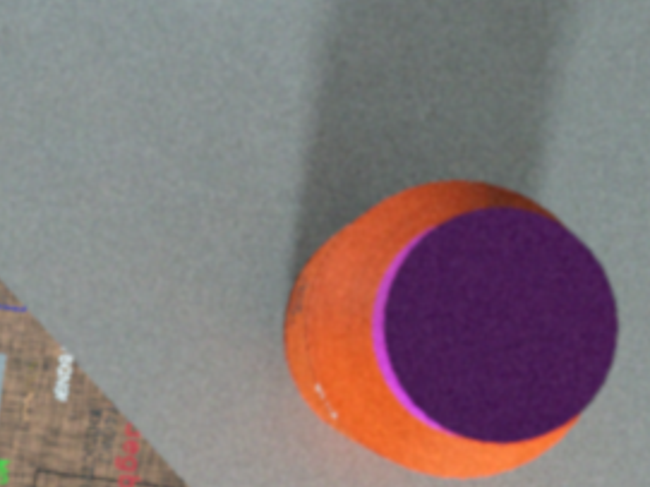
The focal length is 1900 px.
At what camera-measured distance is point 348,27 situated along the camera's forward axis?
36.0cm

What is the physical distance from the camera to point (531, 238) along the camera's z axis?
24.2 cm

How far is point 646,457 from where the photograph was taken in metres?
0.360

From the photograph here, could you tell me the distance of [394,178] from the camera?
0.359m

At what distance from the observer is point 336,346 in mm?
268

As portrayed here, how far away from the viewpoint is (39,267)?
35.3 cm
